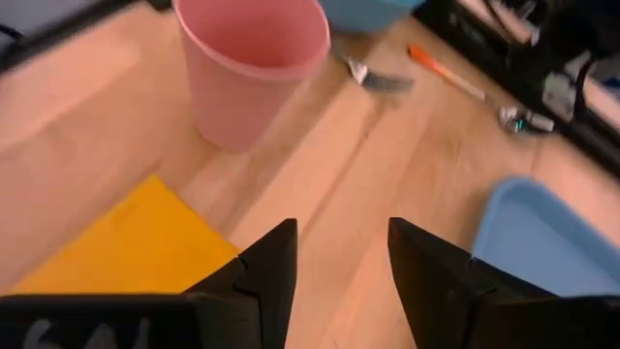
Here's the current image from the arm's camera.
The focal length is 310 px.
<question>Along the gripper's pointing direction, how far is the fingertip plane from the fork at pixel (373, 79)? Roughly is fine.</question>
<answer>~25 centimetres</answer>
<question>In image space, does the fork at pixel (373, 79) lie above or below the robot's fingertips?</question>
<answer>Above</answer>
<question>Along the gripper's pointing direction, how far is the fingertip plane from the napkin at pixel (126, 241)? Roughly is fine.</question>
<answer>~6 centimetres</answer>
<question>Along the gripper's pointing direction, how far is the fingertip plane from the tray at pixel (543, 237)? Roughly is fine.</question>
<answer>~19 centimetres</answer>
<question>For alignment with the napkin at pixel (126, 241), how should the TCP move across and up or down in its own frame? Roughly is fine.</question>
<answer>12 centimetres to the left / 5 centimetres down</answer>
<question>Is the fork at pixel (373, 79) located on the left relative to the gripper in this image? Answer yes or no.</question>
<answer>No</answer>
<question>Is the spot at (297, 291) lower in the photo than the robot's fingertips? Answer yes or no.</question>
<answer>Yes</answer>
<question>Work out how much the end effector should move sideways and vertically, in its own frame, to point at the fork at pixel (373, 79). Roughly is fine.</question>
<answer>5 centimetres to the right / 4 centimetres up</answer>
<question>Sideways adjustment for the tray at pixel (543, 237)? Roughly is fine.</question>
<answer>23 centimetres to the right</answer>
